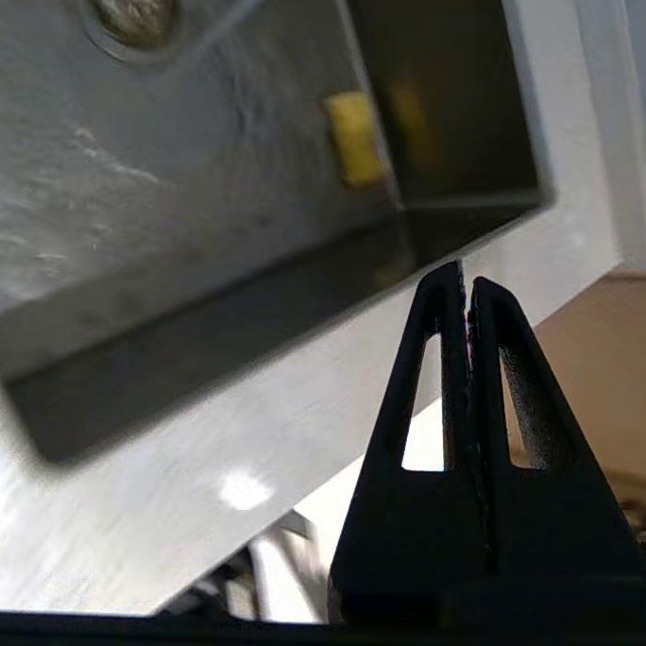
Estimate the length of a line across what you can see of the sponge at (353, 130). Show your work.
Real span ≈ 11.0 cm
Edge pixels: (343, 93), (368, 186)
Apparent span = √((368 - 343)² + (186 - 93)²) = 96 px
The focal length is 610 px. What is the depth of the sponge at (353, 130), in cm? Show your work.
Depth = focal length · real span / apparent span = 610 · 11.0 / 96 = 69.9 cm
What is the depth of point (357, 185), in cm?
72.7
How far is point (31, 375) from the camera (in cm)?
50.1
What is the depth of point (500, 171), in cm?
64.3
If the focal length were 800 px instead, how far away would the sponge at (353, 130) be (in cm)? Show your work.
Depth = focal length · real span / apparent span = 800 · 11.0 / 96 = 91.7 cm
